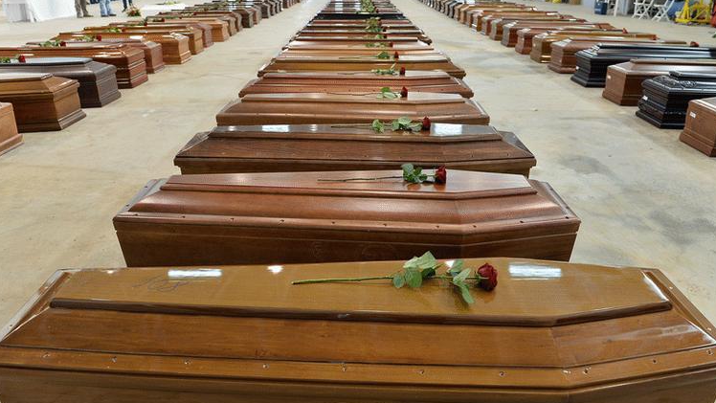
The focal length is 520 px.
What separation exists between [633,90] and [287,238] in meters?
4.09

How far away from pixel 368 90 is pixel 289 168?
4.10 ft

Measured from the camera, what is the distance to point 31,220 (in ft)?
8.13

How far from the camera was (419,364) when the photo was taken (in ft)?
3.34

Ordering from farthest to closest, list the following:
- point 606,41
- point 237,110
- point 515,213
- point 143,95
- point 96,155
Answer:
1. point 606,41
2. point 143,95
3. point 96,155
4. point 237,110
5. point 515,213

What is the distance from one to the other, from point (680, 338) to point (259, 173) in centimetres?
139

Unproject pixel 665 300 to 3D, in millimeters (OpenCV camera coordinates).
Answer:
(710, 227, 1194)

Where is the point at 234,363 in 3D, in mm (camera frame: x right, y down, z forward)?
(-244, 321, 1033)

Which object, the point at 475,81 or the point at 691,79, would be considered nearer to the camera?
the point at 691,79

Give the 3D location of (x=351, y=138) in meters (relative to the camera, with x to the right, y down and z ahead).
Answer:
(-0.03, -0.28, 2.31)

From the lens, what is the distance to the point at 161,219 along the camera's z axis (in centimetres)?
164

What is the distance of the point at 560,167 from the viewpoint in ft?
10.4

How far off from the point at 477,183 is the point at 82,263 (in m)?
1.59

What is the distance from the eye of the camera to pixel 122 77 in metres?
5.29

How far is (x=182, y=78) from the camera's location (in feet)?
19.2

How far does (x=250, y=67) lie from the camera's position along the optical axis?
21.3ft

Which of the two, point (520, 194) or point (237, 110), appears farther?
point (237, 110)

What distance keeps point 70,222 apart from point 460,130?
1.88m

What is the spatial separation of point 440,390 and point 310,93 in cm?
240

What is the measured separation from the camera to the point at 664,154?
3365 millimetres

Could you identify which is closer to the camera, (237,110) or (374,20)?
(237,110)

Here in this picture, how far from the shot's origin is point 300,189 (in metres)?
1.75

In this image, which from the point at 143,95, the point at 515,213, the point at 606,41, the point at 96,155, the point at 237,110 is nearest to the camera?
the point at 515,213
